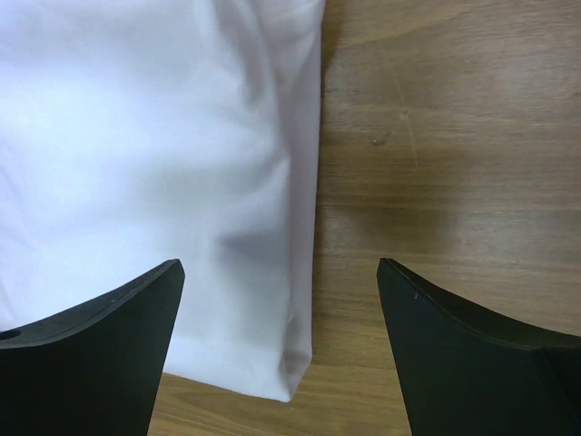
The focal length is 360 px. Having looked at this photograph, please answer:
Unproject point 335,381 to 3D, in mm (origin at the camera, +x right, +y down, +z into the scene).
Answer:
(26, 100, 219)

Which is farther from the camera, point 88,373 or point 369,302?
point 369,302

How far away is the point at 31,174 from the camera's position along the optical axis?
0.189 meters

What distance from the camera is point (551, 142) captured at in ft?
0.473

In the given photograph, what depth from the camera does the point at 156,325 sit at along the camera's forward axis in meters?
0.121

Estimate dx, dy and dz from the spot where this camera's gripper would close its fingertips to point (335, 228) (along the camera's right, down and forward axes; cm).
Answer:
(2.8, -1.5, 3.6)

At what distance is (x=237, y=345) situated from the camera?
18.5 cm

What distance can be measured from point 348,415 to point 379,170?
15.9 cm

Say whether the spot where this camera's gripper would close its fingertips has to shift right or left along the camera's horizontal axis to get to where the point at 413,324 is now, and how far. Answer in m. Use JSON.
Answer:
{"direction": "right", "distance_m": 0.042}

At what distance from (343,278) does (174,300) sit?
3.61 inches

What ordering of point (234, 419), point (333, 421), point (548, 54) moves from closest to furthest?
point (548, 54)
point (333, 421)
point (234, 419)

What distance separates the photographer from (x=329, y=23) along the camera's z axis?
0.153 meters

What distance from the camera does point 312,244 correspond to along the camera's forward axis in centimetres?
18.2

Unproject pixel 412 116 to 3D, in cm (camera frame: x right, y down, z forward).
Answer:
(5.3, -4.5, 15.6)

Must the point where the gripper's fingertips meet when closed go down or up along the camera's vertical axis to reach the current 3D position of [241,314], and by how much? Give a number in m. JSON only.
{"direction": "down", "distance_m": 0.028}

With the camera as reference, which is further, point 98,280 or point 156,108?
point 98,280

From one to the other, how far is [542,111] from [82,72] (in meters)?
0.198

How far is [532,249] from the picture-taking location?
0.160 metres

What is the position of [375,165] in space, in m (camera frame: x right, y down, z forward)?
(0.039, -0.026, 0.168)

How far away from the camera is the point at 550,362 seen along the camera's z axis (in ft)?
0.162

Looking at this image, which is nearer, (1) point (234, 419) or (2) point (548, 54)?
(2) point (548, 54)

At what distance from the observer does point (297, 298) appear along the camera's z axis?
180 millimetres

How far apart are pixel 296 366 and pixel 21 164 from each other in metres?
0.184

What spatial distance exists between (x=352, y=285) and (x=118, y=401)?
12.7cm

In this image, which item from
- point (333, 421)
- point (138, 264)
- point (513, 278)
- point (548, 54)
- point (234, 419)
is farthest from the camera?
point (234, 419)

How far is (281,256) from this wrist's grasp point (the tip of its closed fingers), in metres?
0.017

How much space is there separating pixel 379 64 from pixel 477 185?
0.226ft
